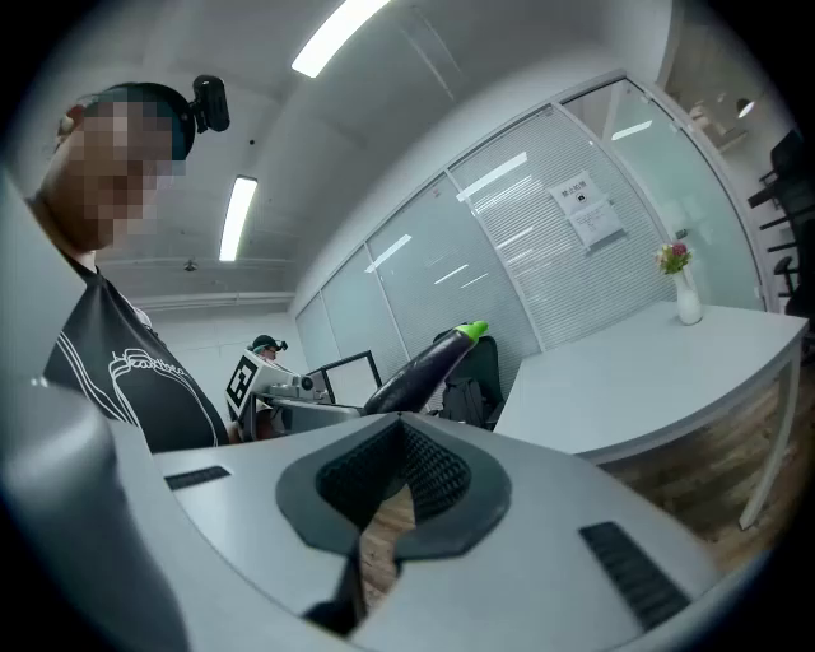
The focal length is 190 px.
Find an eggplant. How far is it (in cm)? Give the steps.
Position in the image: (427, 369)
Edges: (414, 357), (439, 383)
Span in pixels = √((439 − 414)² + (383 − 357)²) = 36 px
Physical span ≈ 3.2 cm
Depth = focal length × physical span / span in pixels = 190 × 3.2 / 36 = 16.9 cm
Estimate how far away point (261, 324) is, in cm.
318.0
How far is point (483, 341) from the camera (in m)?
1.32
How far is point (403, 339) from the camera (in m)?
1.94
